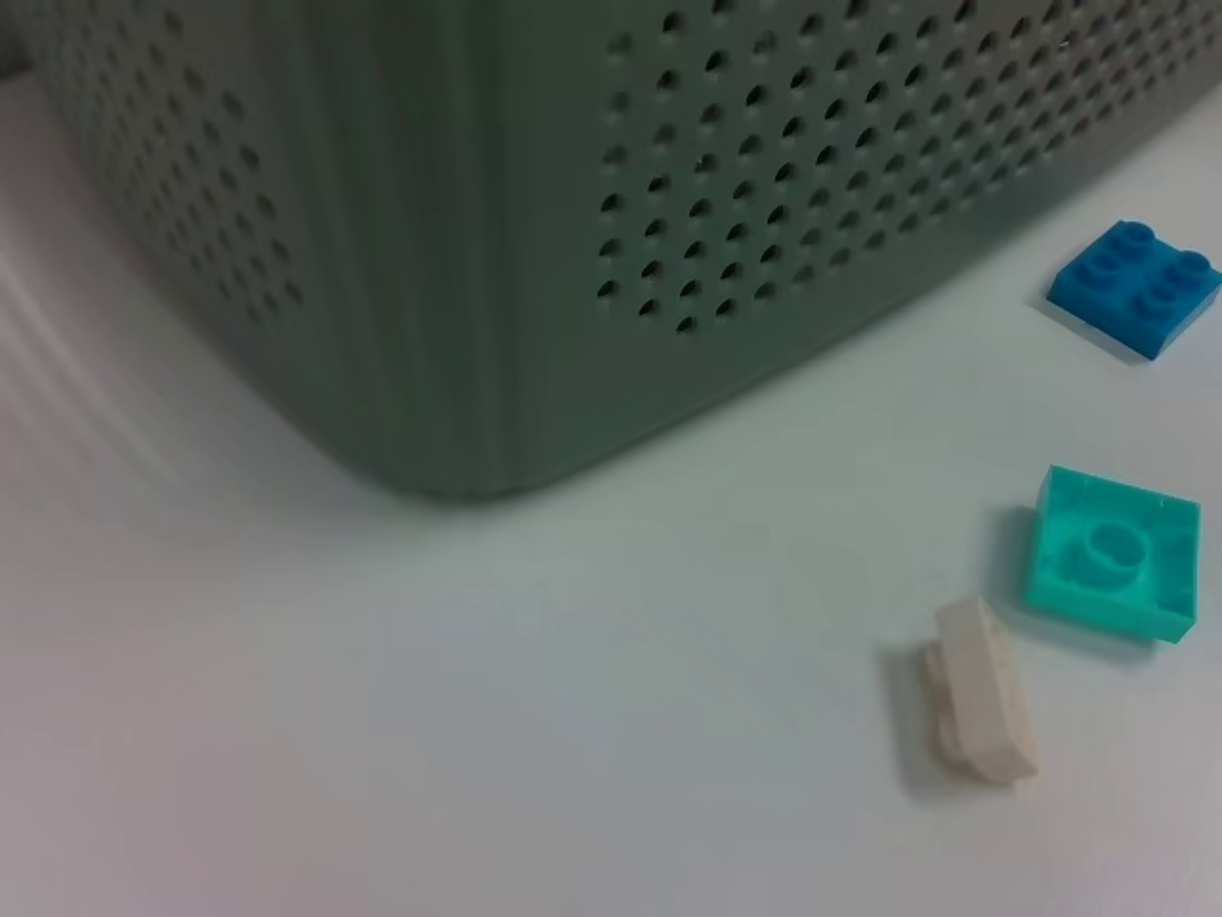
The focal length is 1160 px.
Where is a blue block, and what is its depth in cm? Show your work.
Location: (1135, 287)
Opposite edges: (1082, 252), (1194, 318)
Apparent size = sqrt((1194 - 1082)**2 + (318 - 252)**2) = 130 px
Physical size ~ 3.2 cm
Distance from the camera = focal length * physical size / apparent size = 1160 * 3.2 / 130 = 28.6 cm
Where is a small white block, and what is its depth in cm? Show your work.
Location: (986, 734)
Opposite edges: (953, 606), (998, 782)
Apparent size = sqrt((998 - 953)**2 + (782 - 606)**2) = 182 px
Physical size ~ 3.4 cm
Distance from the camera = focal length * physical size / apparent size = 1160 * 3.4 / 182 = 21.7 cm
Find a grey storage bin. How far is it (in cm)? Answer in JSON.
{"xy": [493, 237], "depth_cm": 19.3}
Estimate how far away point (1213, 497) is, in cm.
27.0
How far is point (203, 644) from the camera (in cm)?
24.2
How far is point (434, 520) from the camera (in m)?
0.263
